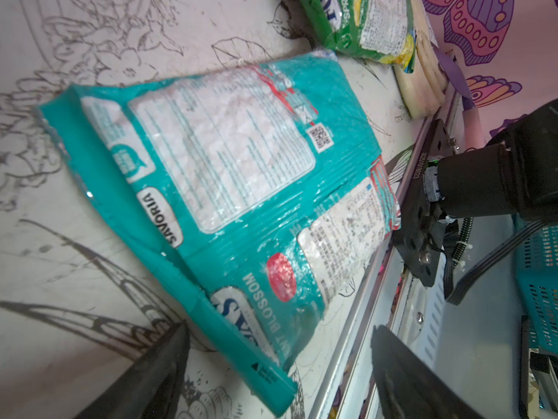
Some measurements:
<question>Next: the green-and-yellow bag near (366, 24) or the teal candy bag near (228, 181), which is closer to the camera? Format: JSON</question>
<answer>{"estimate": "teal candy bag"}</answer>
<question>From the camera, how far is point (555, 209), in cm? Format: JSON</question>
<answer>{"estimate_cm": 17.1}</answer>
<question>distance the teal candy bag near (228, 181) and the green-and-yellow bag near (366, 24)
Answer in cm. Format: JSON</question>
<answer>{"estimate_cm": 15.6}</answer>
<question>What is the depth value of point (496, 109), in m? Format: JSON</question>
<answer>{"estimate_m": 0.434}</answer>
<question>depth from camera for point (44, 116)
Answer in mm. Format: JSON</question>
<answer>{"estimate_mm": 79}</answer>
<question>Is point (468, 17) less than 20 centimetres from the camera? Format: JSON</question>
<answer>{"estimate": false}</answer>
